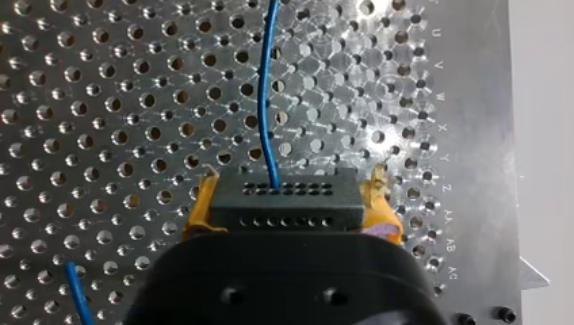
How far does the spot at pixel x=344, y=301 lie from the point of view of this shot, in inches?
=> 2.9
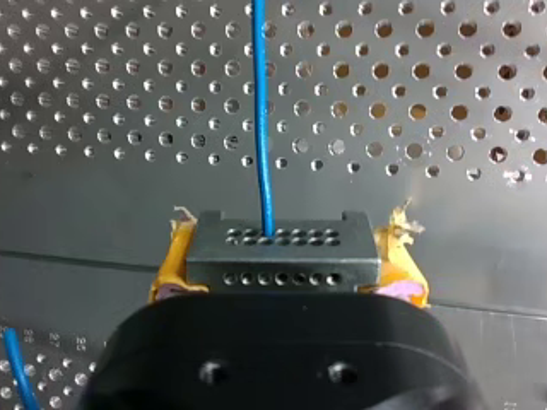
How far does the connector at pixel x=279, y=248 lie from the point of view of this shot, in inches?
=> 4.4
